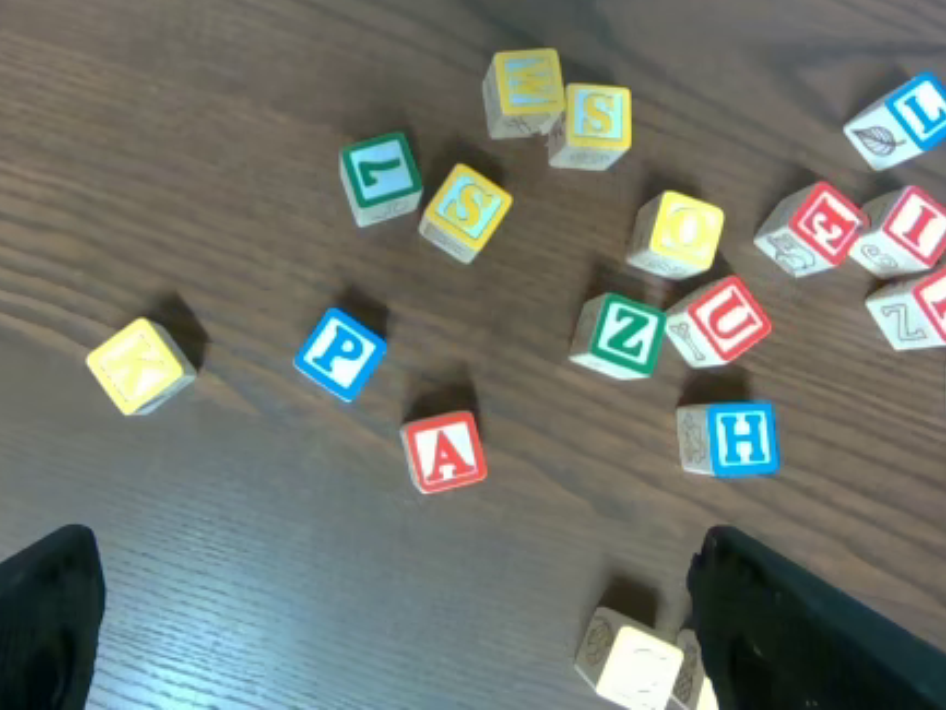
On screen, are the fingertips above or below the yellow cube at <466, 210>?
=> Below.
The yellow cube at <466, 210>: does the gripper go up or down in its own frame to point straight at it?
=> Down.
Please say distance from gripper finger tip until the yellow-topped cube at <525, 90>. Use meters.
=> 0.273 m.
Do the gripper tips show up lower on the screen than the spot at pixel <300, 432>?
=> Yes.
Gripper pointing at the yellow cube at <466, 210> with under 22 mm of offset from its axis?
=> No.
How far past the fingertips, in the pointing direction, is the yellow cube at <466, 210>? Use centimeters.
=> 23.2 cm.
